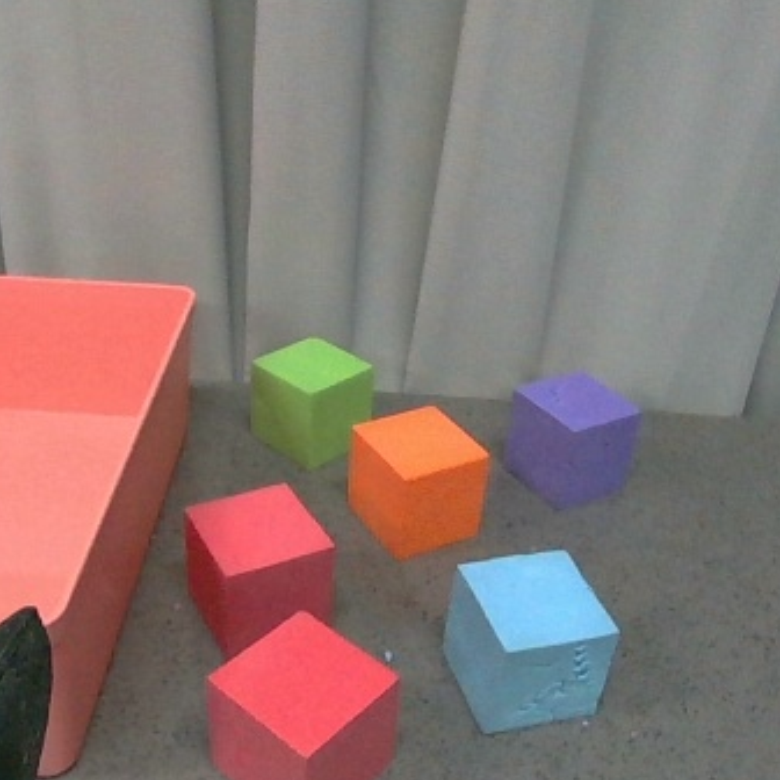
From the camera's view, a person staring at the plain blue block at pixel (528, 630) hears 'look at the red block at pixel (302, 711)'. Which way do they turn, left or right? left
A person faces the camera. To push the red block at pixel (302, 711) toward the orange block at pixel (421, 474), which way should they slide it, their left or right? left
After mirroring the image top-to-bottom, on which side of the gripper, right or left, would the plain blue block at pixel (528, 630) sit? right
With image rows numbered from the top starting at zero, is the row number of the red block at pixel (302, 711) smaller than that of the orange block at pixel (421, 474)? no
